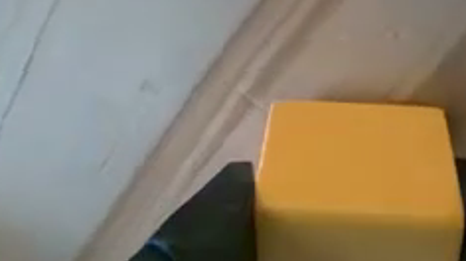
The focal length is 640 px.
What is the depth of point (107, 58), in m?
0.11
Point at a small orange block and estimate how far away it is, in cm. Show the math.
Position in the image: (358, 198)
Edge pixels: (255, 218), (462, 228)
Size in the image = √((462 - 255)² + (228 - 218)²) = 207 px
Actual size ≈ 2.8 cm
Depth = focal length × actual size / size in the image = 640 × 2.8 / 207 = 8.7 cm
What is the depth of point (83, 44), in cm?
10.8
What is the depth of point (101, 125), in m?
0.12
